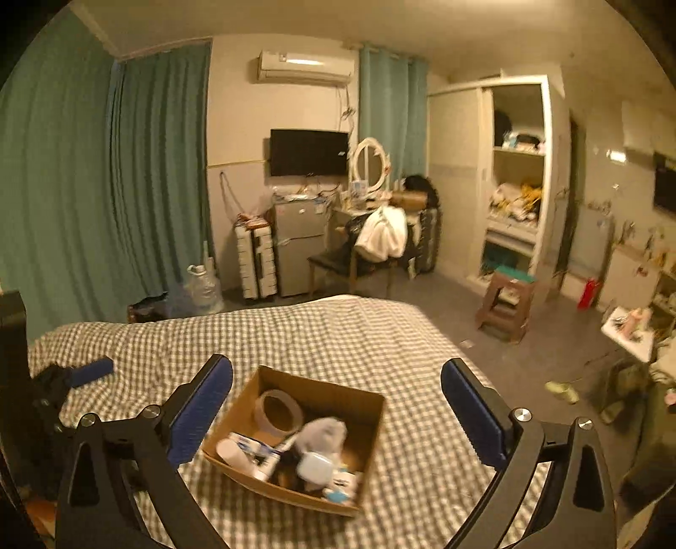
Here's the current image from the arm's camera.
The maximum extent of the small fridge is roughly 0.80 m.
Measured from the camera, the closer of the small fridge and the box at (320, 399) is the box.
